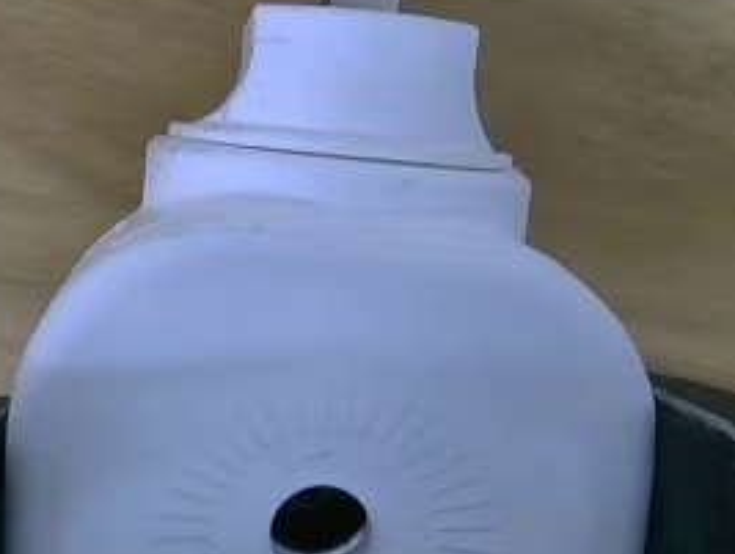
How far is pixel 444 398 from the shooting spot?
89 millimetres

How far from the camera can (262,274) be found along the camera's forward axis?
0.086 m

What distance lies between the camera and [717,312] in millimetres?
143

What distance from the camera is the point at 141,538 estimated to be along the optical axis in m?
0.087

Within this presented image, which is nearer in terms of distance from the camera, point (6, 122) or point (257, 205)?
point (257, 205)

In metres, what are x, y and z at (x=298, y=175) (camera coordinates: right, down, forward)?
(-0.006, -0.009, 0.093)

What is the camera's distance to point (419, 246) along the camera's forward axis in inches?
3.48

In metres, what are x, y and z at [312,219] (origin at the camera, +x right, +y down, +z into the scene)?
(-0.005, -0.005, 0.089)

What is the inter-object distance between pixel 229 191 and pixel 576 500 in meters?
0.039

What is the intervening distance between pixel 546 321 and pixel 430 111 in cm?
2.1

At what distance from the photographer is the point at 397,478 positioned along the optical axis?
0.089m

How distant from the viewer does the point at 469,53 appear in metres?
0.098

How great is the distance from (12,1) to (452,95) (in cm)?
5.7

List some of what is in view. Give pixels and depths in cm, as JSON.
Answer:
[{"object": "mosquito repellent heater", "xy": [323, 541], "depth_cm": 9.1}]

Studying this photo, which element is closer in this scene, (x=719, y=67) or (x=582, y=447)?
(x=582, y=447)

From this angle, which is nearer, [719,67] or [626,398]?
[626,398]

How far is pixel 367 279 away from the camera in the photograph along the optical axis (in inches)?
3.42
